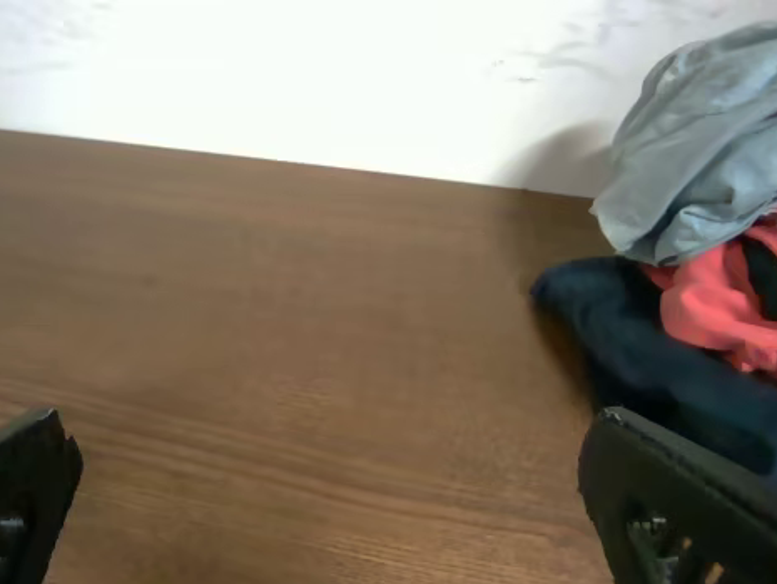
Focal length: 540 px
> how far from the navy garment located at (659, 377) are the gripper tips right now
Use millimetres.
266 mm.
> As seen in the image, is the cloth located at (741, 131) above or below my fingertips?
Above.
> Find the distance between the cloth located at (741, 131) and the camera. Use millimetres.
297 mm.
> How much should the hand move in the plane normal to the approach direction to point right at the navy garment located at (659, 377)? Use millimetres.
179 mm to the right, 88 mm down.
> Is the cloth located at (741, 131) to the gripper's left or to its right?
Right.
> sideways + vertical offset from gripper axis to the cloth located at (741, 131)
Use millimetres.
228 mm to the right, 32 mm up.
